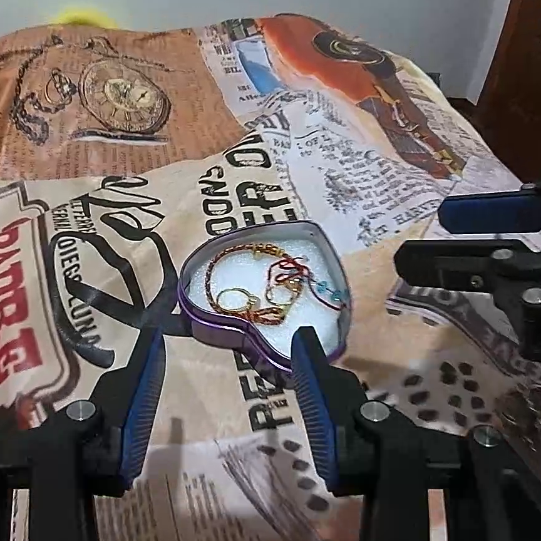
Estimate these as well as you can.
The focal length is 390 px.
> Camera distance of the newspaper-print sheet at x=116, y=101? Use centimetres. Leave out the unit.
45.7
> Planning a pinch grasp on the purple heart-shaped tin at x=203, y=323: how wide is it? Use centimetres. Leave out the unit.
9.6
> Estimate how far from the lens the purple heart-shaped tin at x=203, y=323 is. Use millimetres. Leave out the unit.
207
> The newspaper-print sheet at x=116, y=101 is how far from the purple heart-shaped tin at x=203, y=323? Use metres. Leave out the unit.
0.360
